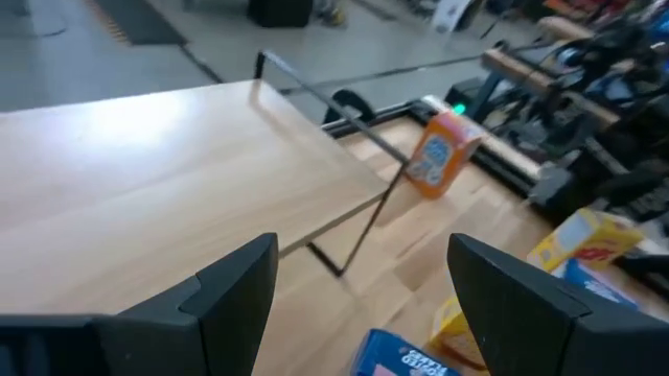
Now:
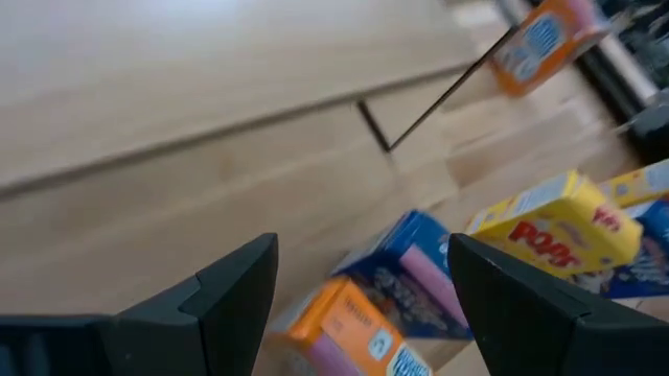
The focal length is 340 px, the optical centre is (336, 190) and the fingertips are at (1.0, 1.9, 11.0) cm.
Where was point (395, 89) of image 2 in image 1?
[333, 226]
